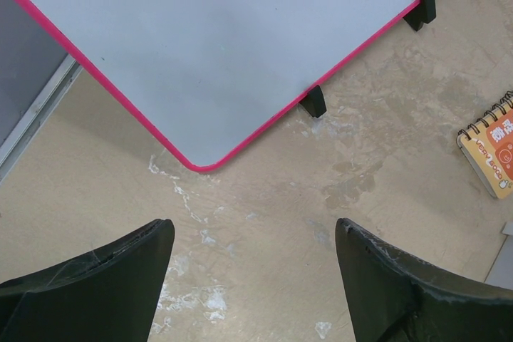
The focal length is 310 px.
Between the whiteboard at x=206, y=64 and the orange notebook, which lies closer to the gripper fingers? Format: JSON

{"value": "whiteboard"}

